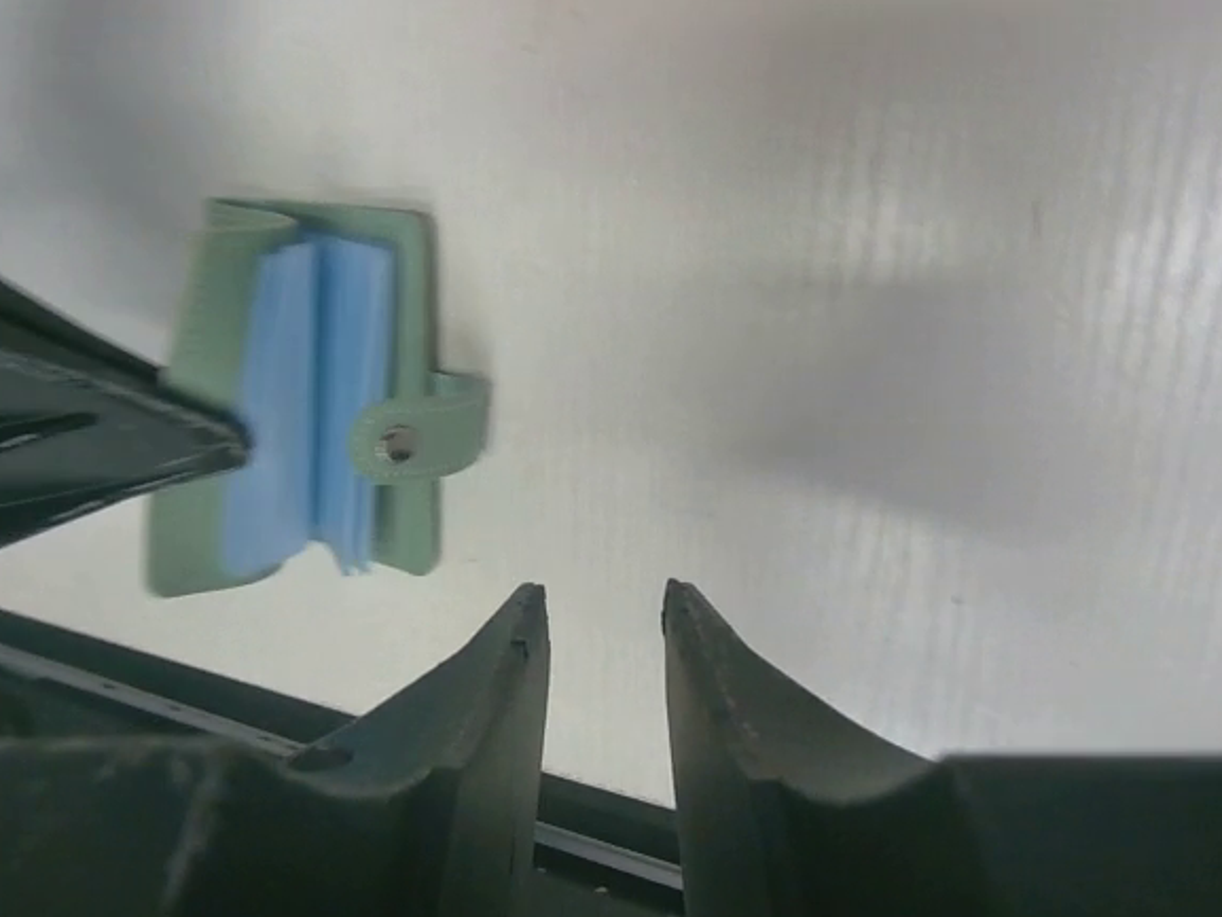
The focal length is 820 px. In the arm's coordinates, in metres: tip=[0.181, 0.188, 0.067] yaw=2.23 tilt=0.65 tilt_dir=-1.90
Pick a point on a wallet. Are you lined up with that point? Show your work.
Wallet: at (308, 306)
Where the gripper would land, going straight down: (722, 474)
Error right in the picture ≈ -0.113 m
Error up in the picture ≈ 0.040 m
Picture right, in the arm's axes = (cos(yaw), sin(yaw)) = (cos(2.23), sin(2.23)) = (-0.612, 0.790)
Picture up, in the arm's axes = (-sin(yaw), cos(yaw)) = (-0.790, -0.612)
Move = error right · picture right + error up · picture up = -0.113 · (-0.612, 0.790) + 0.040 · (-0.790, -0.612) = (0.038, -0.114) m
Target = tip + move = (0.181, 0.188) + (0.038, -0.114) = (0.219, 0.074) m
Distance to move = √(0.038² + (-0.114)²) = 0.120 m
Lined up (within 0.02 m)? 0.120 ≥ 0.02, so no
